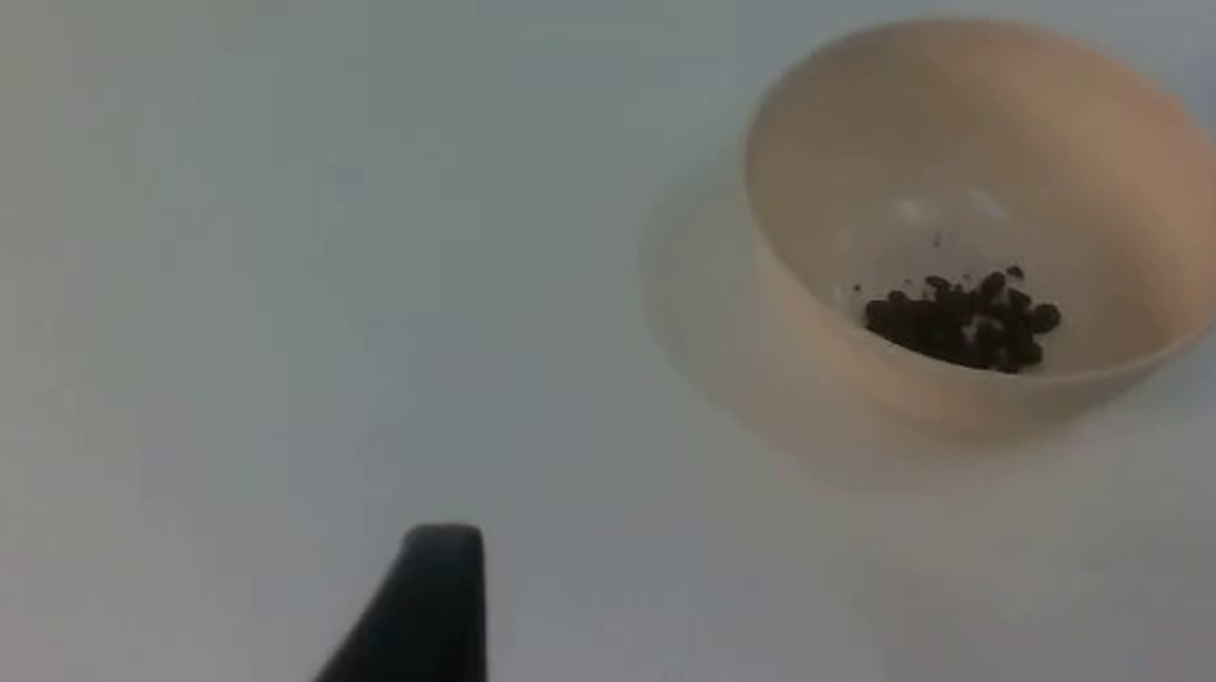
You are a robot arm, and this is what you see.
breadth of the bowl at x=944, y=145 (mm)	140
